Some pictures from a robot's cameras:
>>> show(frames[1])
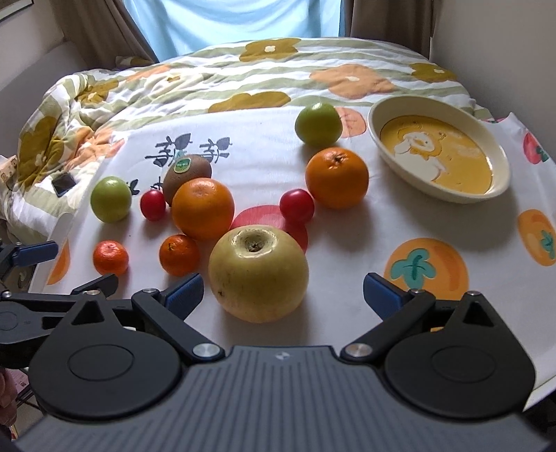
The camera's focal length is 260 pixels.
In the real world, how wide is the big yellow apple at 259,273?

Roughly 69 mm.

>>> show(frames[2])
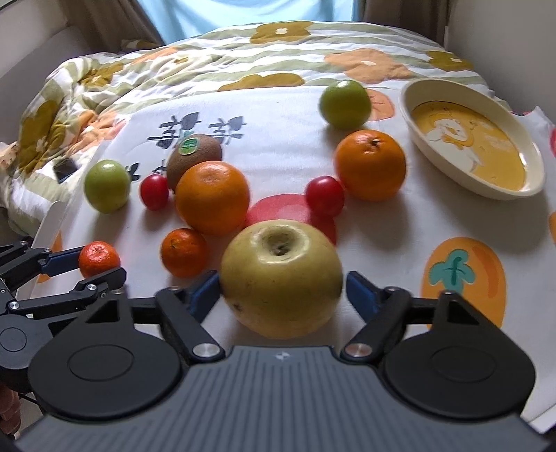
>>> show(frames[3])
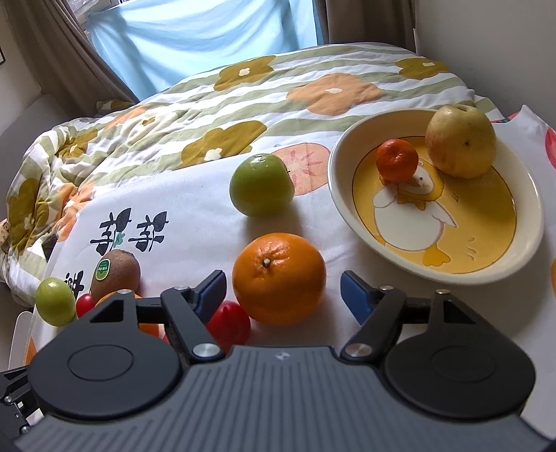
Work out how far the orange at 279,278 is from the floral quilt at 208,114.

It comes to 825 mm.

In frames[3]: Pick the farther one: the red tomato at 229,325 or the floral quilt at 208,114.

The floral quilt is the more distant one.

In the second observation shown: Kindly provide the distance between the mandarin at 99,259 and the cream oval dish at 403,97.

~331 mm

